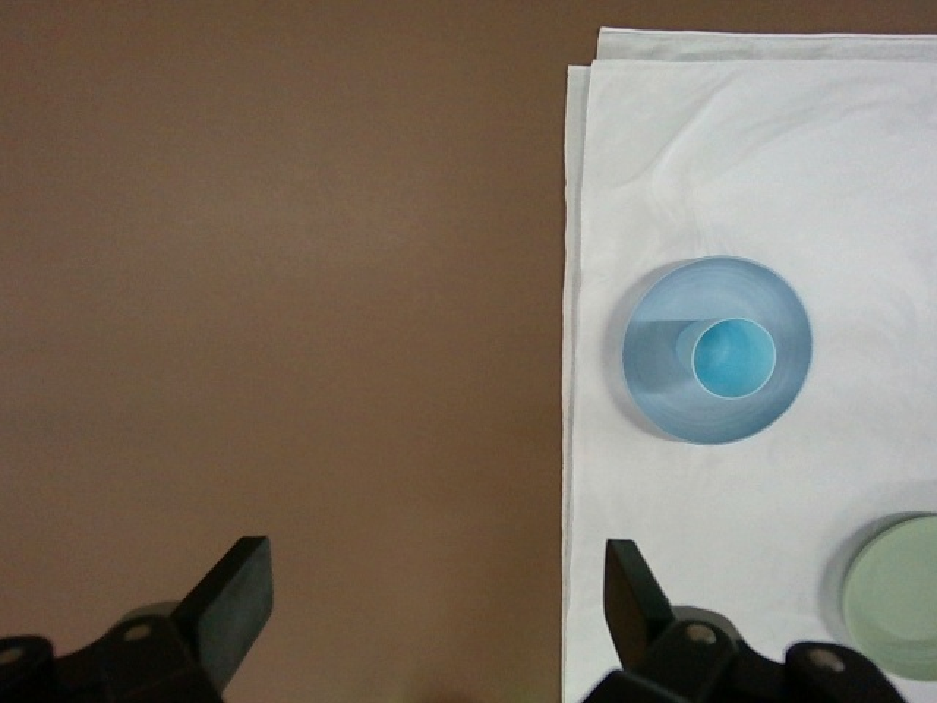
Question: will need to grip the blue plate @ (718, 286), how wide is it
Answer: about 20 cm

Question: Can I get the width of the cup @ (729, 355)?
Answer: about 9 cm

Question: Guess how far the blue plate @ (718, 286) is from the lens.
Answer: about 59 cm

